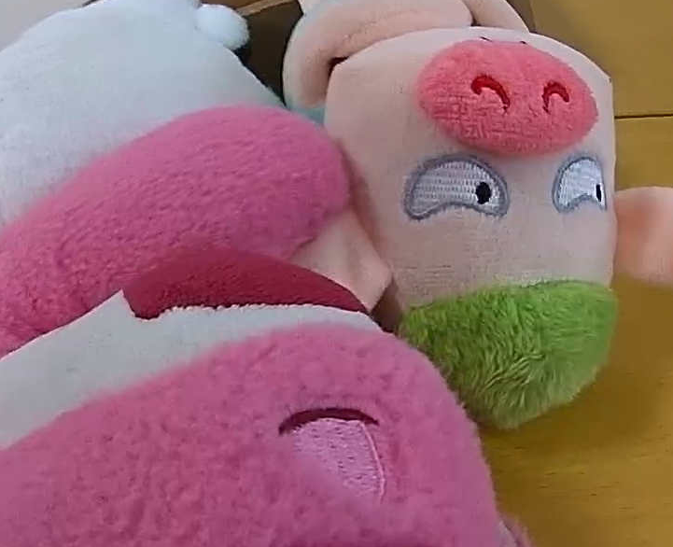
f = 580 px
What distance is the surface at (581, 409) from the camera at? Answer: 16.1 cm
Which lies at the greater depth: the surface at (600, 376) or the surface at (641, 495)? Answer: the surface at (600, 376)
Quick one: depth of the surface at (612, 539)? Answer: 13.0 cm
how about the surface at (544, 448), is it farther than 20 cm from the camera
True or false? Answer: false
The surface at (567, 491) is how far from the camera? Answer: 14.4 cm
At what distance from the camera does the surface at (507, 305) appear? Answer: 12.7 cm
how far the surface at (600, 376) from the surface at (567, 491) Answer: 4.1 cm
